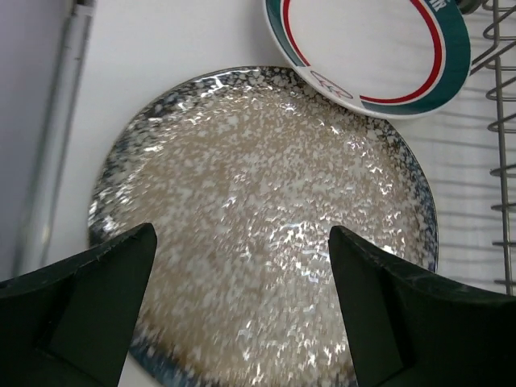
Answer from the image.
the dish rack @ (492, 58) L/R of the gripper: Right.
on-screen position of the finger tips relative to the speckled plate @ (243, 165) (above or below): Below.
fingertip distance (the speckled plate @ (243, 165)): 4.8 inches.
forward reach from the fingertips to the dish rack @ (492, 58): 7.8 inches.
